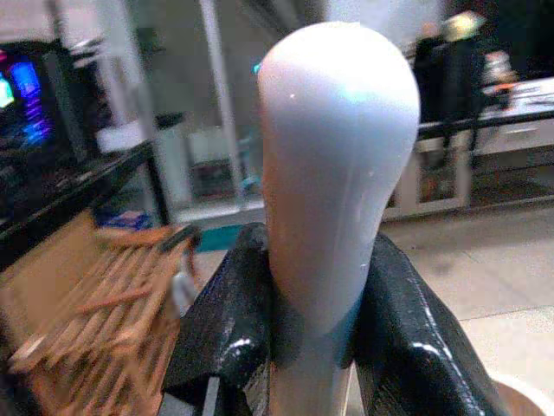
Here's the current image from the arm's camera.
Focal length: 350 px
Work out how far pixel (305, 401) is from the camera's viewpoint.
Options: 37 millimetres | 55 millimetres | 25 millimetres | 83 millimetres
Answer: 83 millimetres
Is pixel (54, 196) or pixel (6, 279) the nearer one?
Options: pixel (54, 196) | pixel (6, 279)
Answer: pixel (6, 279)
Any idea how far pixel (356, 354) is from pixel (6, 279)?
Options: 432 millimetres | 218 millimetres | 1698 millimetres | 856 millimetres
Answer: 856 millimetres
